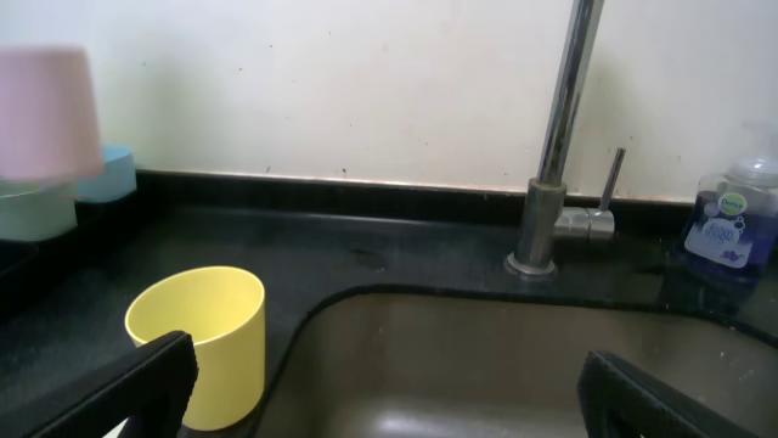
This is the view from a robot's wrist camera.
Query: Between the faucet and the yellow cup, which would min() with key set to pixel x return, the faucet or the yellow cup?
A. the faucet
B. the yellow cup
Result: B
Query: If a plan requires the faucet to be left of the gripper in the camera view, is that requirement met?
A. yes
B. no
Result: B
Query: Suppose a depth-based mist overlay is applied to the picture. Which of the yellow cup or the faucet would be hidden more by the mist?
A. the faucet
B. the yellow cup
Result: A
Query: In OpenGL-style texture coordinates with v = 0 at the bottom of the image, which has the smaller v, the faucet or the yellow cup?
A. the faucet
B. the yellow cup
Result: B
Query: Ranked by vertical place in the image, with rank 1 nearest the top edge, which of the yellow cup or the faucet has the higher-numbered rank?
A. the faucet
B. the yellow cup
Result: B
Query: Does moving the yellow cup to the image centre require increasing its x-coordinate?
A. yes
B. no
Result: A
